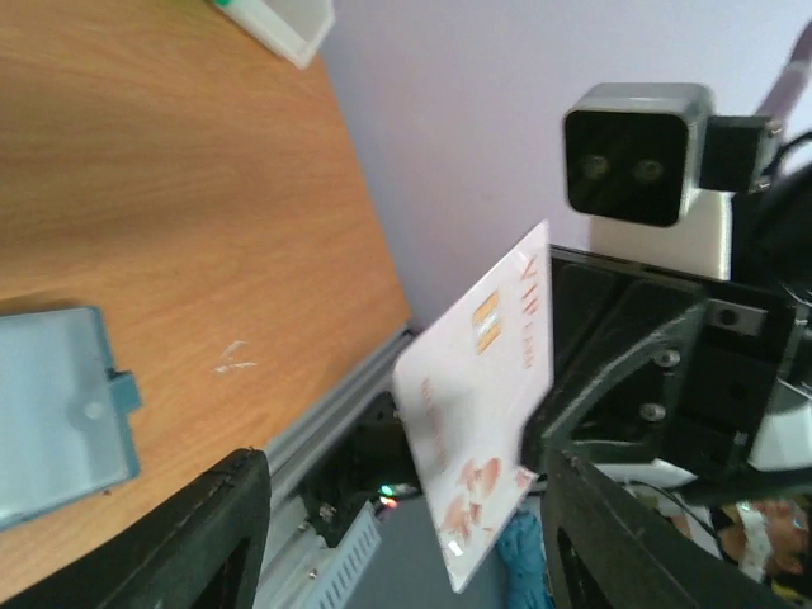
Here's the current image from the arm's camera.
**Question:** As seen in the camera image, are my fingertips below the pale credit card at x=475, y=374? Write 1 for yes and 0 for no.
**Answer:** 1

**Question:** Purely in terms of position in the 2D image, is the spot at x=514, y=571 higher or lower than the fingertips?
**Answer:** lower

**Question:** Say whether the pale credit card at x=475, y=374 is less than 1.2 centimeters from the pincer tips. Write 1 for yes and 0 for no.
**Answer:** 0

